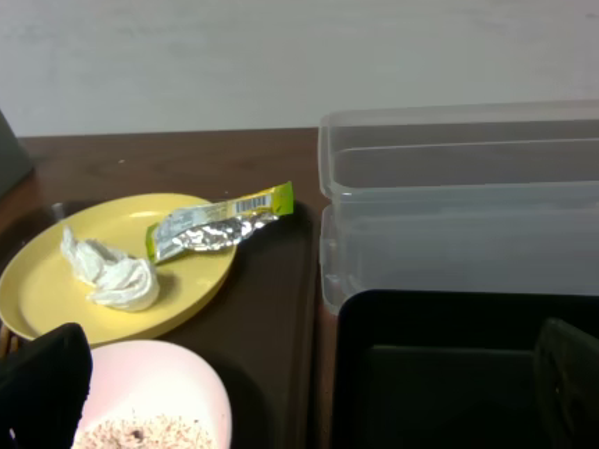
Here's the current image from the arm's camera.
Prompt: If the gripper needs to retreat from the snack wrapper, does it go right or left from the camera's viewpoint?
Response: Right.

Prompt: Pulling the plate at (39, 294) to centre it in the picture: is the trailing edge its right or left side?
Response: Left.

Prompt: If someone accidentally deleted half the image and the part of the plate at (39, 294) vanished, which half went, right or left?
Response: Left.

